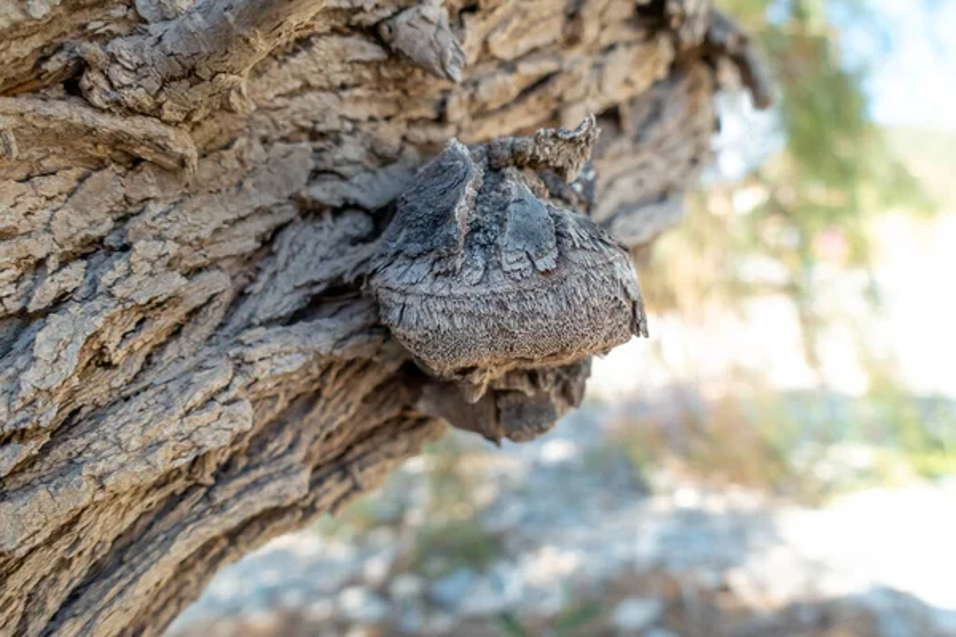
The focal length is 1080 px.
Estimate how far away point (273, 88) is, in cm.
51.0
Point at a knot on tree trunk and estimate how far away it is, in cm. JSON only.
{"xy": [505, 282], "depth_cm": 45.7}
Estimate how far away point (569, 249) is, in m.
0.467
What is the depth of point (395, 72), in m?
0.546
